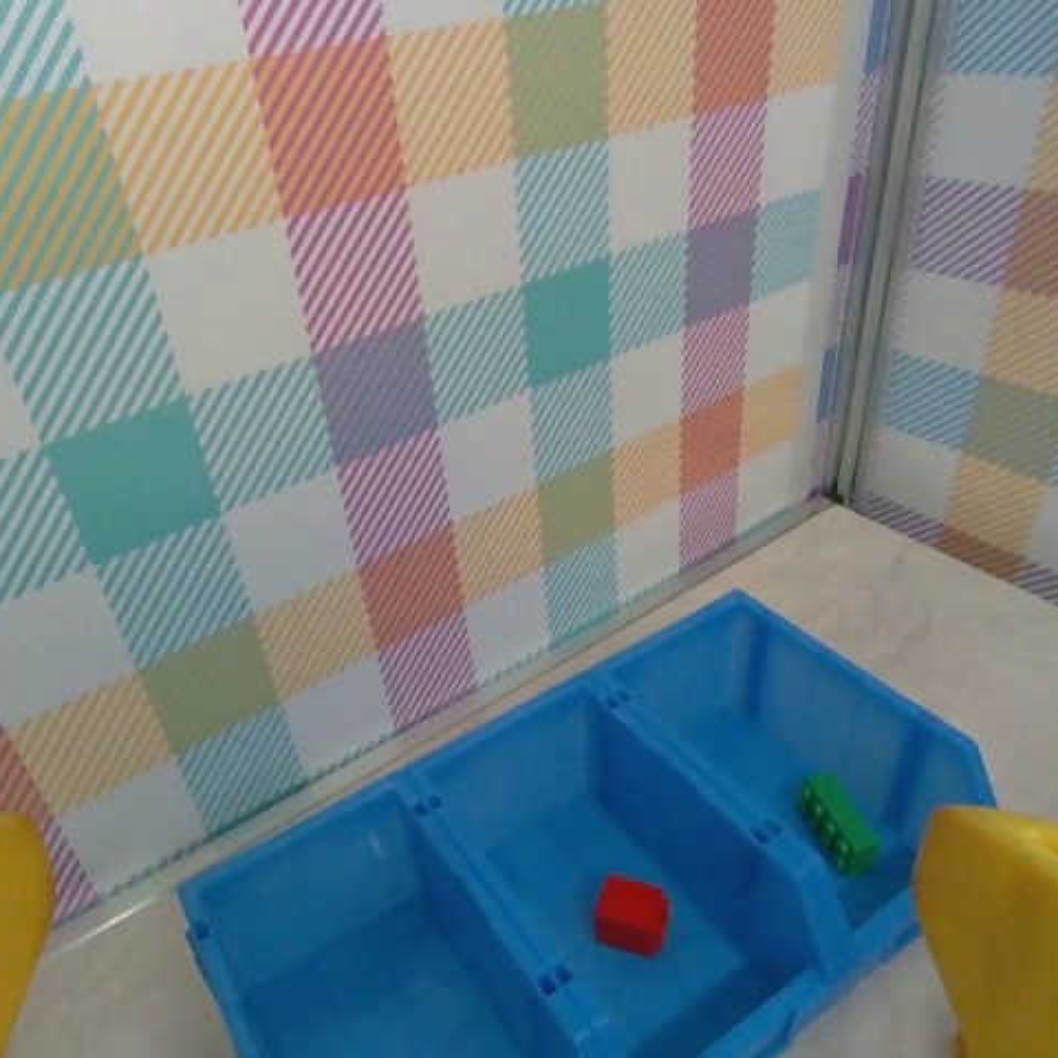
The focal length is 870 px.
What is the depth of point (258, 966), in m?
0.560
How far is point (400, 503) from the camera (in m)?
0.668
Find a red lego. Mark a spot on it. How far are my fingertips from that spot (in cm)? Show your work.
Where the fingertips would meet: at (479, 859), depth ≈ 9.3 cm
Red lego: at (633, 909), depth ≈ 55.3 cm
Forward = object depth - fingertip depth = 55.3 - 9.3 = 46.0 cm
Right of the fingertips ≈ 10.3 cm
Down from the fingertips ≈ 20.7 cm
Straight-line distance = √(forward² + right² + down²) = √(46.0² + 10.3² + 20.7²) = 51.5 cm
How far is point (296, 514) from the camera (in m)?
0.618
